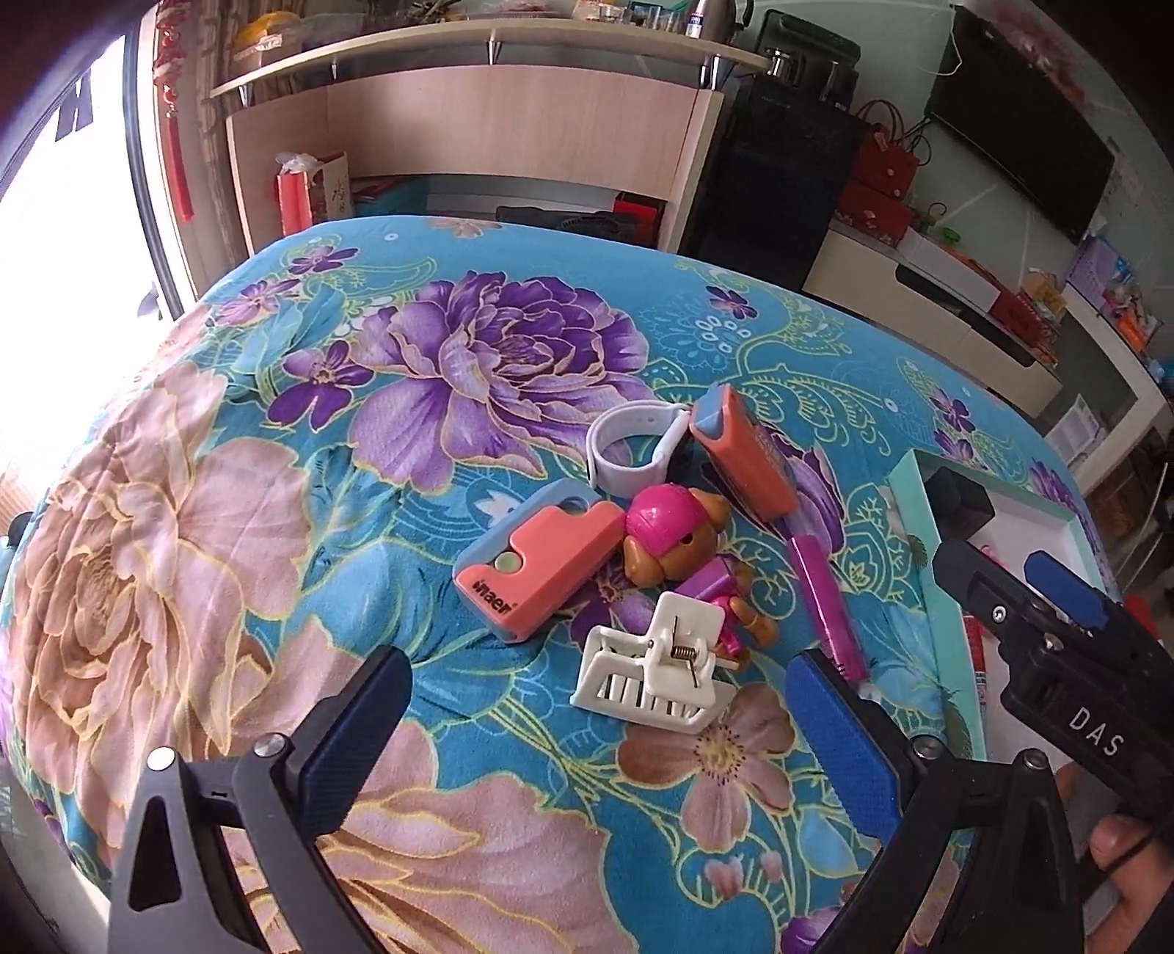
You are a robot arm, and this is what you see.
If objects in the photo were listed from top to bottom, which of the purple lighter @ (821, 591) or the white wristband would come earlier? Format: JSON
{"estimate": "the white wristband"}
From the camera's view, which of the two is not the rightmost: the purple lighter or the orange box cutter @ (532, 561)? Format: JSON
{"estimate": "the orange box cutter"}
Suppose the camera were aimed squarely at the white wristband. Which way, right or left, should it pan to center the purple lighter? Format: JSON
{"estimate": "right"}
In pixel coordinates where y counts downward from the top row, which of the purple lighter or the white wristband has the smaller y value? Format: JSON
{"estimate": "the white wristband"}
